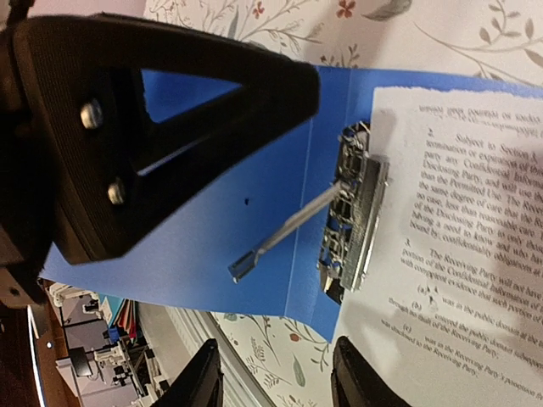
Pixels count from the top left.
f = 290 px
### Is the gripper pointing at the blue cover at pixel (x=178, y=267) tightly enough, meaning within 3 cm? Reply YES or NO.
NO

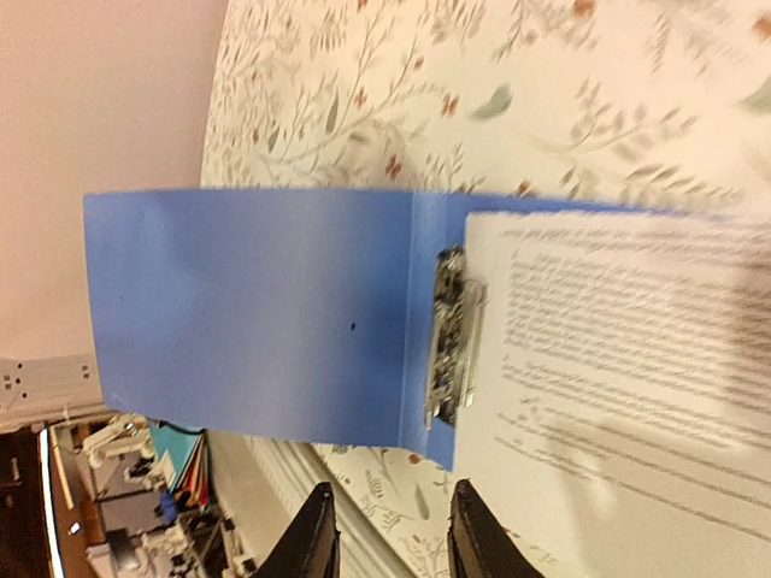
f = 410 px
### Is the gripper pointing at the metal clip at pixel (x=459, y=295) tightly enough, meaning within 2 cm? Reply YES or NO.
NO

